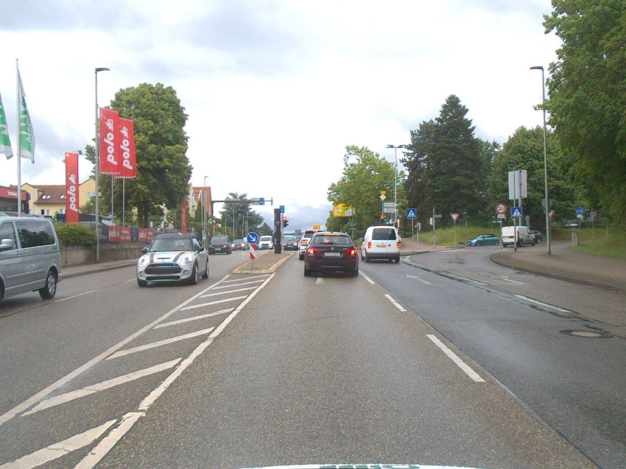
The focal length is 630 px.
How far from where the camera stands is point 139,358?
7755mm

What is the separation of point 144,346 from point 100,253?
2838cm

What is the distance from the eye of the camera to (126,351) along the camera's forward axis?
834cm

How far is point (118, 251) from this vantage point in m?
39.9

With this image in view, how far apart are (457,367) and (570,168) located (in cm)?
4923

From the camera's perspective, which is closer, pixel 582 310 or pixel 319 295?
pixel 582 310

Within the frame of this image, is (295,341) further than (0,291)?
No

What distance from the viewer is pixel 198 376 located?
672cm

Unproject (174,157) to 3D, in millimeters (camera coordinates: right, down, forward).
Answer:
(-14829, -7897, 68329)

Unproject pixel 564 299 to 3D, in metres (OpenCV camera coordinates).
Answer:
(5.81, 1.43, 14.40)

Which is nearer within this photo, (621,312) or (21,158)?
(621,312)

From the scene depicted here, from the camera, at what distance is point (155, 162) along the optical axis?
223 ft

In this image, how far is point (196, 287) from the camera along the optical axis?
18276 millimetres

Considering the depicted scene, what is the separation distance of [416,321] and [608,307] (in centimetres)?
468

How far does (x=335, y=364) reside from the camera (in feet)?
24.2

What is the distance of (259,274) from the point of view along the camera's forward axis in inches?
896

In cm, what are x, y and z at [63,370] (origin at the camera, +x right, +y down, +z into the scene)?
(-283, 148, 730)

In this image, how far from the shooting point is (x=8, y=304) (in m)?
13.5

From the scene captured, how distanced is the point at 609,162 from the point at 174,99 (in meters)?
50.0

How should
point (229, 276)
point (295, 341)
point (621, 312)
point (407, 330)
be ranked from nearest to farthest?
point (295, 341), point (407, 330), point (621, 312), point (229, 276)

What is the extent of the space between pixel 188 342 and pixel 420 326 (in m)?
3.78

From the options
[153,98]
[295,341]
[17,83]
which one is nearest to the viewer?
[295,341]

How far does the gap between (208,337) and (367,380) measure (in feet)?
11.1
